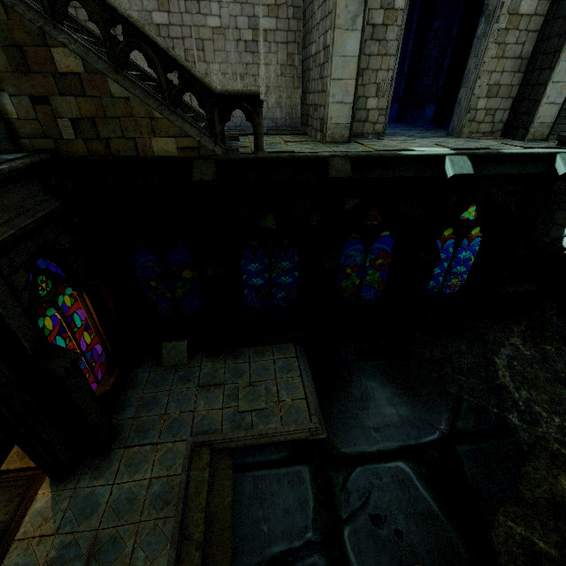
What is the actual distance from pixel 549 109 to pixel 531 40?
6.95ft

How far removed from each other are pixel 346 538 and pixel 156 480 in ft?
14.3

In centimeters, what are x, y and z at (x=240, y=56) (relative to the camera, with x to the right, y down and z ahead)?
(-153, -810, 1011)

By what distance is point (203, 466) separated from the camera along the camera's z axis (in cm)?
682

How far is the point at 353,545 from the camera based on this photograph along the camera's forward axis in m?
5.80

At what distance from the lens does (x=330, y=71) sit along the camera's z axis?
7.45m

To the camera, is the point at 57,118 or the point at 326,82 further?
the point at 326,82

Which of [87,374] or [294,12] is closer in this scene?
[87,374]

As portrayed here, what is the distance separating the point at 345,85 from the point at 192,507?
11.0 metres

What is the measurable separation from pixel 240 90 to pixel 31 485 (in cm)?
1028

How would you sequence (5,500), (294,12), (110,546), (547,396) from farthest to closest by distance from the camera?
(294,12) > (547,396) > (5,500) > (110,546)

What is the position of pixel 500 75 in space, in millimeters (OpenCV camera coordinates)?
(6909, -6572, 8969)

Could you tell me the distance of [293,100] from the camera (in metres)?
10.9

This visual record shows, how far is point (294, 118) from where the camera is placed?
36.7ft

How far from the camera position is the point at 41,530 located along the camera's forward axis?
5738 millimetres

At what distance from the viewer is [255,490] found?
660 cm

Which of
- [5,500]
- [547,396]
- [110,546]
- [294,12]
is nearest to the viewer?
[110,546]

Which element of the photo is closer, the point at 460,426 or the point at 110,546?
the point at 110,546

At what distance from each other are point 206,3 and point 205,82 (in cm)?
631

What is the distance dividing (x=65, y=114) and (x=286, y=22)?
828 cm

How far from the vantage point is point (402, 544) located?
19.1 feet

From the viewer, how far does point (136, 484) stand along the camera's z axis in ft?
21.2

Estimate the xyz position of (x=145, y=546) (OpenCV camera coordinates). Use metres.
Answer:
(-2.69, 5.16, 5.53)
